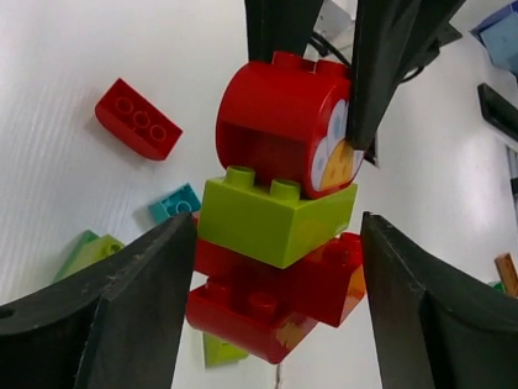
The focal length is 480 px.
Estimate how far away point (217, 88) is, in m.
0.455
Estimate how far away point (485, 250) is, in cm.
71.8
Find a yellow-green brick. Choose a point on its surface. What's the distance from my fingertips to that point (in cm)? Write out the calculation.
Where the fingertips would meet: pixel (276, 226), depth ≈ 14.9 cm
Yellow-green brick: pixel (267, 224), depth ≈ 14.1 cm
Forward = object depth − fingertip depth = 14.1 − 14.9 = -0.8 cm
Right of the fingertips ≈ -0.2 cm
Down from the fingertips ≈ -0.2 cm
Straight-line distance = √(forward² + right² + down²) = √((-0.8)² + (-0.2)² + (-0.2)²) = 0.8 cm
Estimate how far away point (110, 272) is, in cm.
9.9
